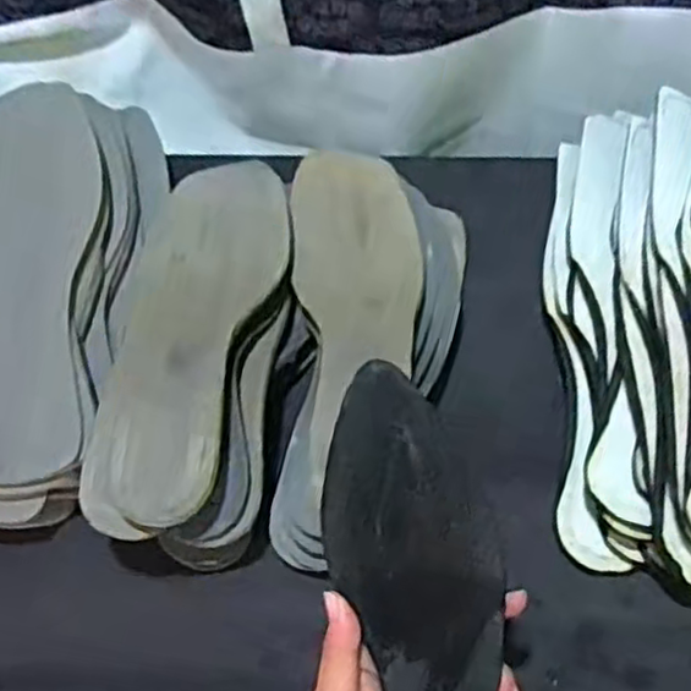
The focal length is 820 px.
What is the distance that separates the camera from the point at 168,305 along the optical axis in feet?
1.603

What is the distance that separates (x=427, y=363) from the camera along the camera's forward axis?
1.633 feet

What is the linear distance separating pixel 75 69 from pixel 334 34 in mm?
248

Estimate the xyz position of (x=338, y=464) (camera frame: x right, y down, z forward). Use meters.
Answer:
(-0.002, 0.055, 0.364)

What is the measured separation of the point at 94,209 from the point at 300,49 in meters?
0.287

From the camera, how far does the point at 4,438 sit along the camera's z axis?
0.462 m

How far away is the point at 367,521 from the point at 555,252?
24.8 cm

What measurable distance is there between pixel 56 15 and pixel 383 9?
0.286 m

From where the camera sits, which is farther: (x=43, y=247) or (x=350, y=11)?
(x=350, y=11)

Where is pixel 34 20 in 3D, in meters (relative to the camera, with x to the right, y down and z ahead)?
(-0.251, -0.253, 0.776)

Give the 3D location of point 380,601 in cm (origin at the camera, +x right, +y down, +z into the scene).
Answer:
(1.7, 12.1, 36.8)

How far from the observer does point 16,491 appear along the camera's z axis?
45.2cm

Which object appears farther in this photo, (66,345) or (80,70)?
(80,70)

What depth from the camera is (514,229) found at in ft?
1.831

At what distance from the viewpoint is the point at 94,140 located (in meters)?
0.544

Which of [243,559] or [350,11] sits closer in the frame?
[243,559]

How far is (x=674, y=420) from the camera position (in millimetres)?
431

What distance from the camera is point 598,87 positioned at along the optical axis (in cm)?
81.1

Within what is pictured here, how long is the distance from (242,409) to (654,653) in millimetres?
269

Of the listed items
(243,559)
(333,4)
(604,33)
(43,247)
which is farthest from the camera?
(604,33)

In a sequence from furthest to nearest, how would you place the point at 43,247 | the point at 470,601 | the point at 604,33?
the point at 604,33
the point at 43,247
the point at 470,601

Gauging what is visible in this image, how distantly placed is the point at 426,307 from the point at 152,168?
0.208 metres

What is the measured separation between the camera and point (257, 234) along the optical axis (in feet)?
1.724
